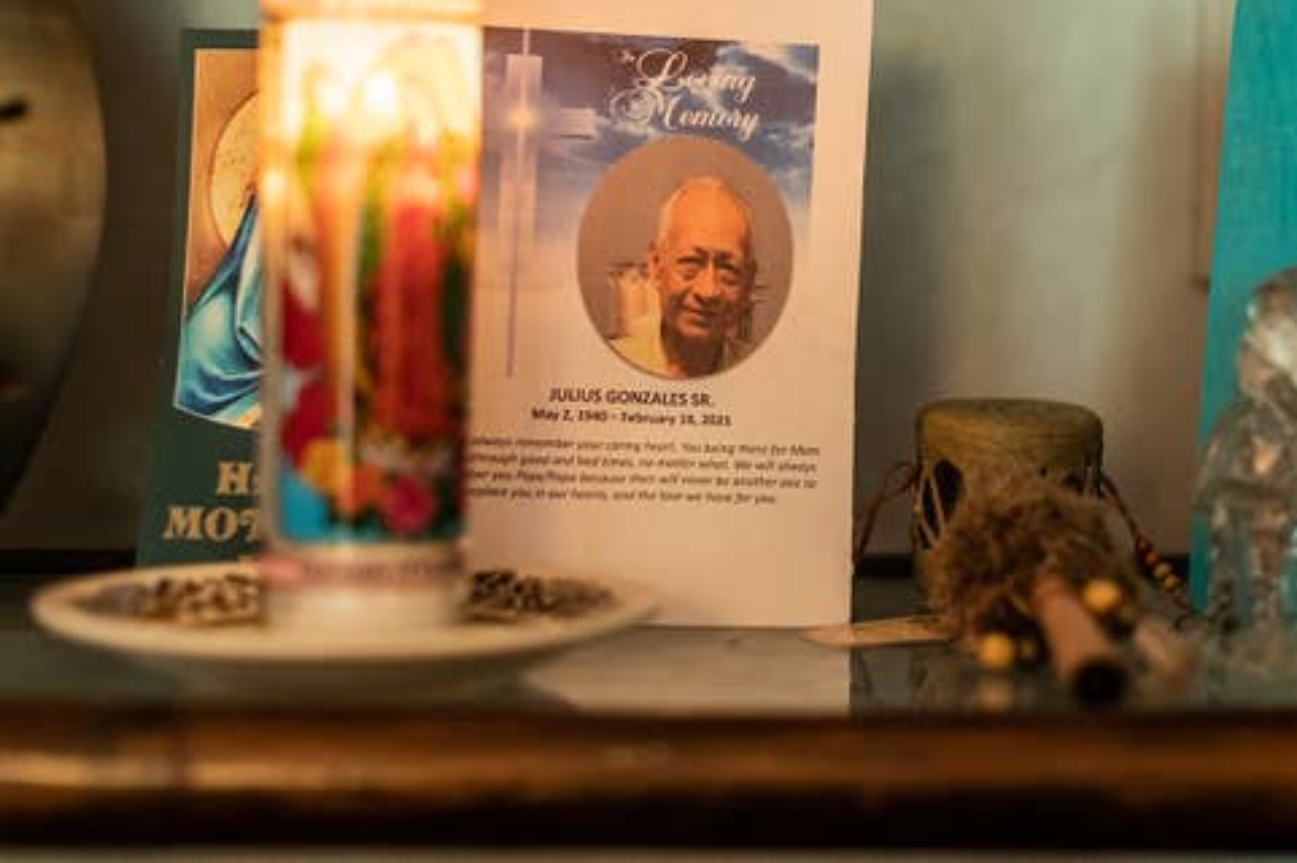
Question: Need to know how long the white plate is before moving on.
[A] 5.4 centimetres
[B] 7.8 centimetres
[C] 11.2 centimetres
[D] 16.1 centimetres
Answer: D

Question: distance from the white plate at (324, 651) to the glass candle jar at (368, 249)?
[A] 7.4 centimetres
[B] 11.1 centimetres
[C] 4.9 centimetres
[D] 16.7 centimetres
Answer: B

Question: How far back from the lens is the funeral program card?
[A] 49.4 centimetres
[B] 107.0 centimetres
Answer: B

